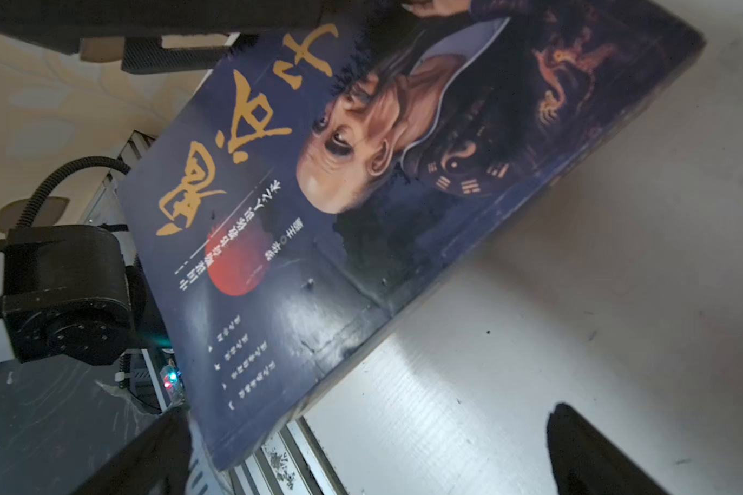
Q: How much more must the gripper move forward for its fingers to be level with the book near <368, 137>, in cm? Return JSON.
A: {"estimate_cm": 6.2}
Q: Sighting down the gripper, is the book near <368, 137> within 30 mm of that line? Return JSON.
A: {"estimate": false}
